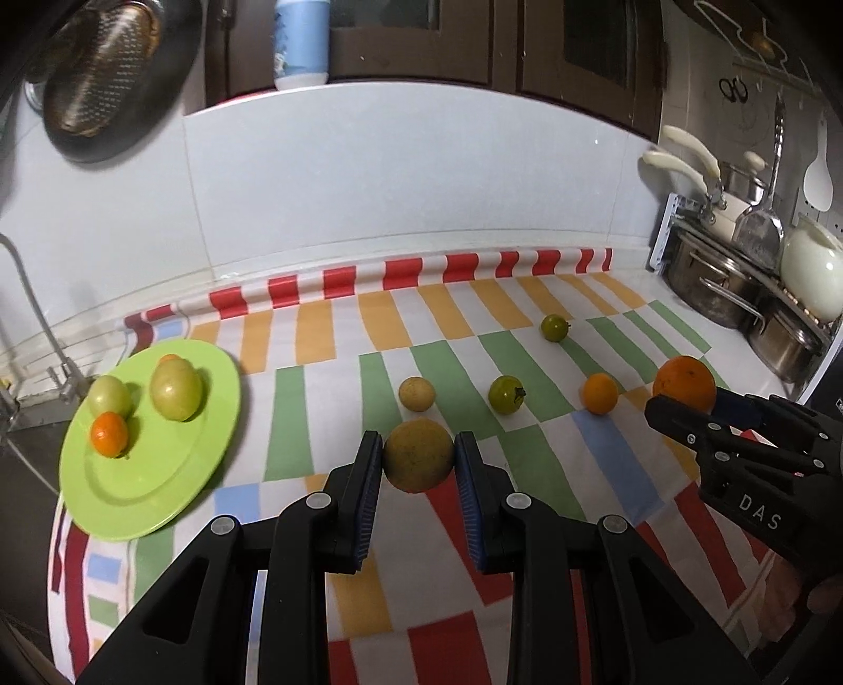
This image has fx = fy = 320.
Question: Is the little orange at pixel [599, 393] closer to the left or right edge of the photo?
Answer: right

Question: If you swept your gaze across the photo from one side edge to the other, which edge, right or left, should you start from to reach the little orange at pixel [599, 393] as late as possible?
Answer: left

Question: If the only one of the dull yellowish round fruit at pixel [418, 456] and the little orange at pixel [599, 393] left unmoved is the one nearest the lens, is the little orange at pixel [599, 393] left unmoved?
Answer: no

